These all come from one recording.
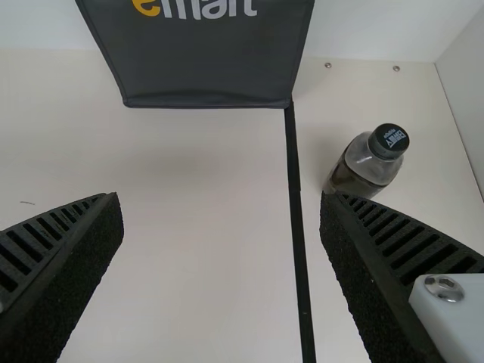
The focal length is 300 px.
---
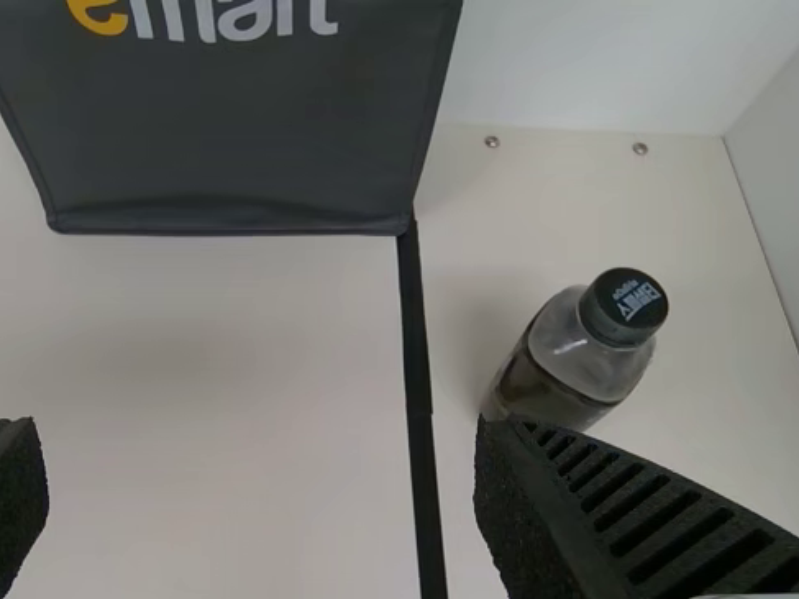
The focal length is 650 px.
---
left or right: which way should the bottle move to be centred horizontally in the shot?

Left.

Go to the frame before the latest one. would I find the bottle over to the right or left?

Right.

